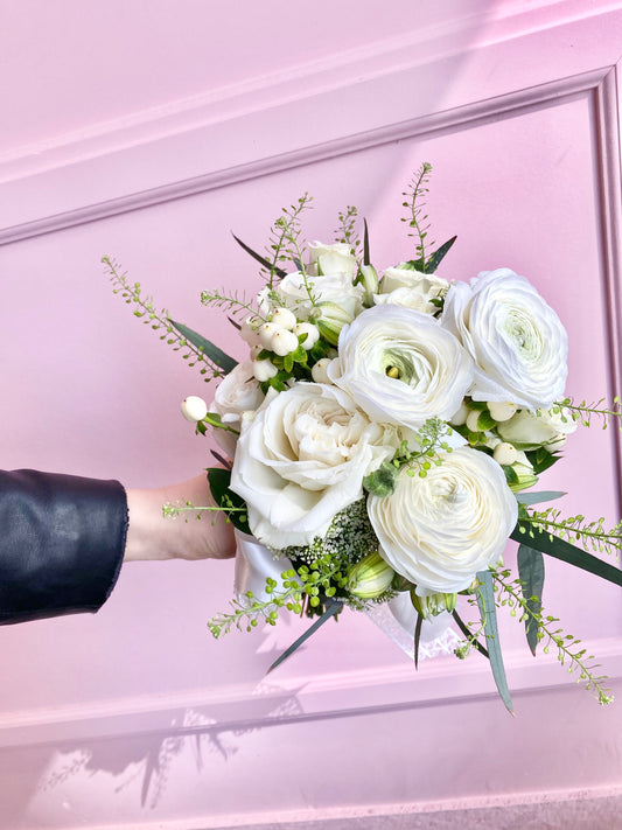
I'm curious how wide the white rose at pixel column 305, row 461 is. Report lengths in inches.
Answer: 3.5 in
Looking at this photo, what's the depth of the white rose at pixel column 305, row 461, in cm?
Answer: 58.8 cm
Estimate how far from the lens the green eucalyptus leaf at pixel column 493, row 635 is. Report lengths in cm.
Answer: 63.6 cm
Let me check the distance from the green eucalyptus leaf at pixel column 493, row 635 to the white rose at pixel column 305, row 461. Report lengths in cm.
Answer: 15.7 cm
